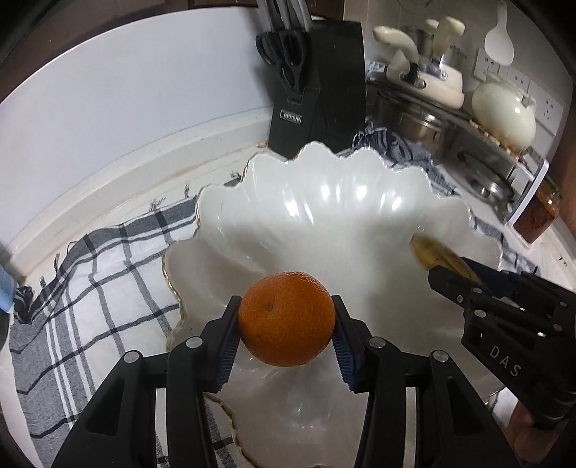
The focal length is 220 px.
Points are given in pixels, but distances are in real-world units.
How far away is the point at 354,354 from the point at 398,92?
44.5cm

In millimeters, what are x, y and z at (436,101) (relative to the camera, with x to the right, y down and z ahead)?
(276, -262, 272)

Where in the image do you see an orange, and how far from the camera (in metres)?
(286, 319), 0.087 metres

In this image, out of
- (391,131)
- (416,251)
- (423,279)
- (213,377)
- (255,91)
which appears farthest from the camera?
(391,131)

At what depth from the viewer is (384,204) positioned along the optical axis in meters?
0.227

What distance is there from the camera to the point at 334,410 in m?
0.127

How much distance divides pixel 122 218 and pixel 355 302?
295 mm

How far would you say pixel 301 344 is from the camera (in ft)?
0.280

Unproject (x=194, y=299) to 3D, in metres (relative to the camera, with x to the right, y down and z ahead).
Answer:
(-0.056, 0.034, 0.126)

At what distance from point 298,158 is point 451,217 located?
0.179m

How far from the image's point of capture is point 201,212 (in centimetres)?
15.7

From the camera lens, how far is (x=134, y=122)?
0.211 meters

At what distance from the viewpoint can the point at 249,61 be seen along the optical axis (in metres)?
0.249

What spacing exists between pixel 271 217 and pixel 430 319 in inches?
6.98

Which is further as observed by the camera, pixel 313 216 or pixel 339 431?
pixel 313 216

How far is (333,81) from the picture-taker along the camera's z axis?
228mm

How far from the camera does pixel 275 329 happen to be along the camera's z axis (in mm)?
86

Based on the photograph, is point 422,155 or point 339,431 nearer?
point 339,431
